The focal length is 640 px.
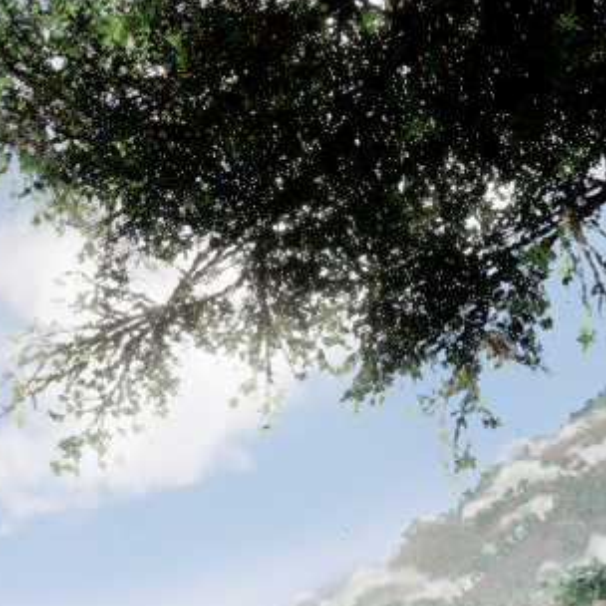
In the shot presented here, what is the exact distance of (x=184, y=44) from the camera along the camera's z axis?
3875mm

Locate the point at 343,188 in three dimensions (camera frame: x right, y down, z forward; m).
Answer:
(0.25, -0.76, 4.80)

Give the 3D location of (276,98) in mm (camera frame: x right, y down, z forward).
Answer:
(-195, -1146, 4040)

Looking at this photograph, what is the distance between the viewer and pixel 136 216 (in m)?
4.51

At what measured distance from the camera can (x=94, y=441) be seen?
15.0 ft

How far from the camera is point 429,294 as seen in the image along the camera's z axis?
15.7 feet

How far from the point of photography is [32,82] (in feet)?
13.9

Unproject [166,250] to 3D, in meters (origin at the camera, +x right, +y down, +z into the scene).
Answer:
(-0.91, -0.32, 4.22)

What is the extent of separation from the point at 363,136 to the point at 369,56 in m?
0.80

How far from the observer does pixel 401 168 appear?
163 inches

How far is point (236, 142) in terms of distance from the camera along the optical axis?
13.1ft

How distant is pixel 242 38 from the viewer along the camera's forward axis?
403 cm

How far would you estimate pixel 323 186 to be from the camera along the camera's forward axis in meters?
4.82
